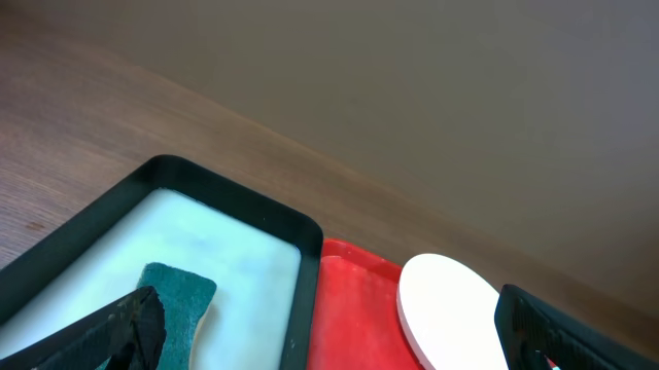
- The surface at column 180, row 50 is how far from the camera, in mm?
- I'd say 549 millimetres.
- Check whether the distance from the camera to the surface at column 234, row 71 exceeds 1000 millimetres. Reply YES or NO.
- NO.
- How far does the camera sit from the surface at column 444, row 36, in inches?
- 20.1 inches.
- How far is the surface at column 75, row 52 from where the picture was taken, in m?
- Its depth is about 0.498 metres.
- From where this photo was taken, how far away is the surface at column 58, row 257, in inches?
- About 8.8 inches from the camera.
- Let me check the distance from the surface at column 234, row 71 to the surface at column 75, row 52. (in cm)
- About 23.1 centimetres apart.
